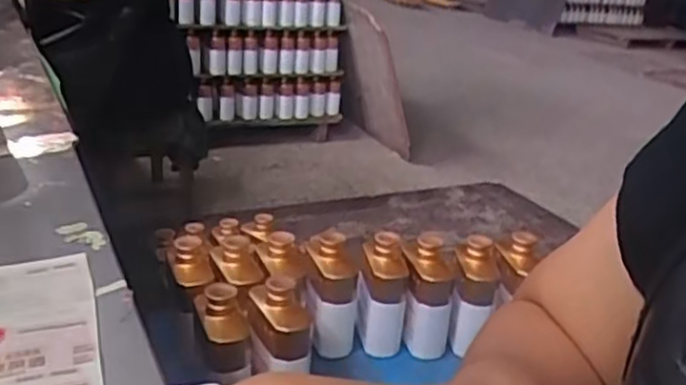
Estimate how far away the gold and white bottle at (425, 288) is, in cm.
107.5
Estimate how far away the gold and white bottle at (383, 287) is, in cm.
108.4
